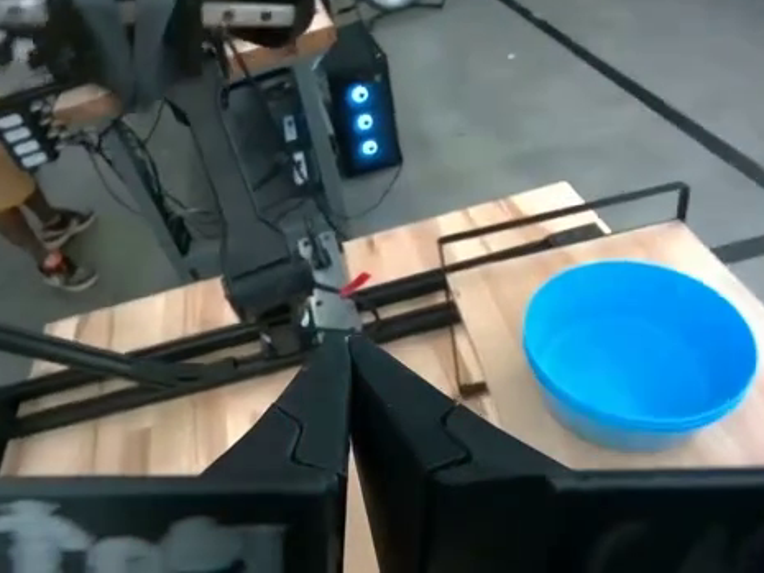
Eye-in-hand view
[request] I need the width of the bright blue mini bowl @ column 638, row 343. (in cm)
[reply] Around 11.7 centimetres, I'd say.
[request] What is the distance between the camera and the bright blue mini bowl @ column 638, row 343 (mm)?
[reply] That's 343 millimetres.
